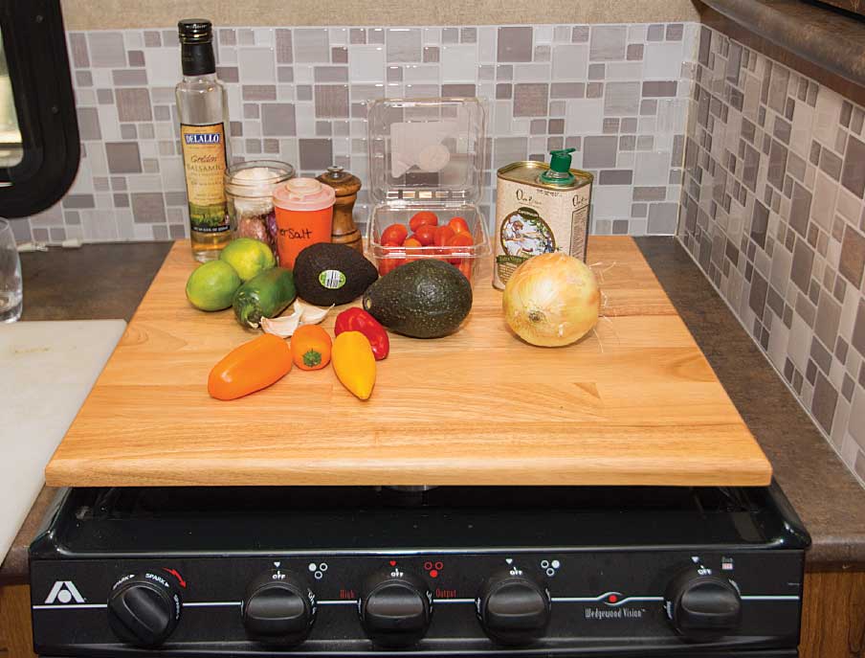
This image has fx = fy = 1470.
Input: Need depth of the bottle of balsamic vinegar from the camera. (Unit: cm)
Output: 153 cm.
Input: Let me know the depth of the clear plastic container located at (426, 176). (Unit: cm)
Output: 162 cm.
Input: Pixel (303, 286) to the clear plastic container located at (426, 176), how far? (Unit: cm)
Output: 25 cm.
